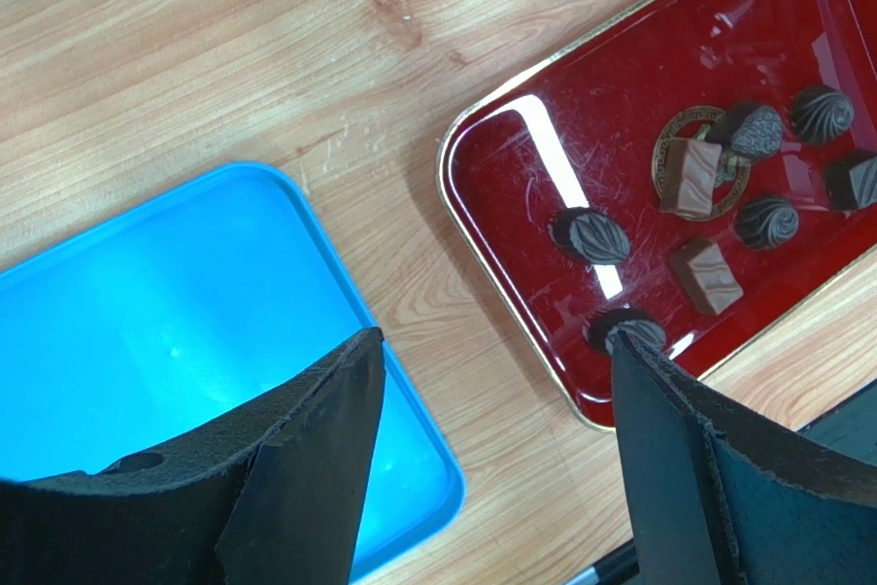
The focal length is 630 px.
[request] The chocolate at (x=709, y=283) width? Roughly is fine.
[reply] ~23 mm
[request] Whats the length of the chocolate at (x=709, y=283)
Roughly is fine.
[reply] ~37 mm
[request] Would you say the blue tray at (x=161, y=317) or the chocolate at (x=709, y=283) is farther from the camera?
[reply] the chocolate
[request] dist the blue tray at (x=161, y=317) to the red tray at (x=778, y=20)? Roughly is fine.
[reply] ~309 mm
